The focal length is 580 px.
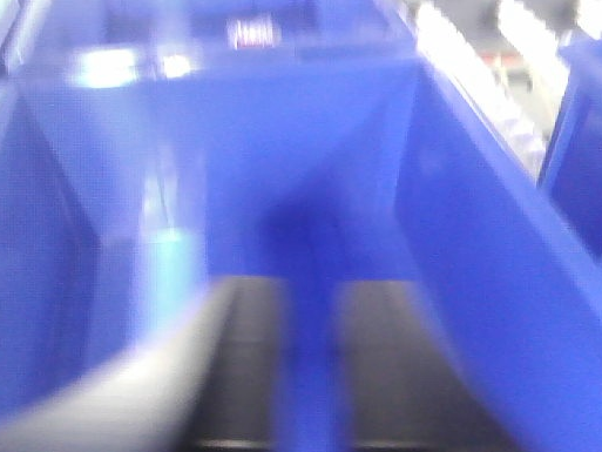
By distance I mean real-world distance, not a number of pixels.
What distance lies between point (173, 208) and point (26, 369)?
0.191m

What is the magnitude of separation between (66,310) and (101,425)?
1.478 feet

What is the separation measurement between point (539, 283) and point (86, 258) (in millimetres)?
375

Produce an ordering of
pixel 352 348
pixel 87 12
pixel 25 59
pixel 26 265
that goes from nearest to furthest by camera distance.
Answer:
pixel 352 348
pixel 26 265
pixel 25 59
pixel 87 12

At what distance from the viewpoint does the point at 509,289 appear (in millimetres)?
375

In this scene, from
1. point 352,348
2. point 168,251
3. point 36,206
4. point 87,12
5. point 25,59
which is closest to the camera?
point 352,348

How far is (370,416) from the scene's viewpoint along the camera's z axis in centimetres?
7.6

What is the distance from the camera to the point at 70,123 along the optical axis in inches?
17.99

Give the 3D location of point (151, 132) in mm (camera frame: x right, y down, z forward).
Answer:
(-124, -78, 476)

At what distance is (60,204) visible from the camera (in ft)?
1.565

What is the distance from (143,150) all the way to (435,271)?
266mm

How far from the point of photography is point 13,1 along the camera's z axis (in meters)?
0.509

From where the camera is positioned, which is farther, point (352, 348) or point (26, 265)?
point (26, 265)

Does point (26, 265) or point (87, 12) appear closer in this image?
point (26, 265)

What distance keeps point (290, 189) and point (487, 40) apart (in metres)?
0.649

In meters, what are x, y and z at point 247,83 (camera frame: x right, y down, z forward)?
(-0.044, -0.116, 0.466)

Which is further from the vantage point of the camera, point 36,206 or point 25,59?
point 25,59

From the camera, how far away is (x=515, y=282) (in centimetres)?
36.8

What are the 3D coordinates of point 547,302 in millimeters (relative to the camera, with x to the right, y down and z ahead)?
(139, 43, 335)

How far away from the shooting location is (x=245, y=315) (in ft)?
0.330

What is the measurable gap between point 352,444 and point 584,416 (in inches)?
11.26

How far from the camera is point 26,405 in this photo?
386 mm

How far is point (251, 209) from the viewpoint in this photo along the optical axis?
550mm
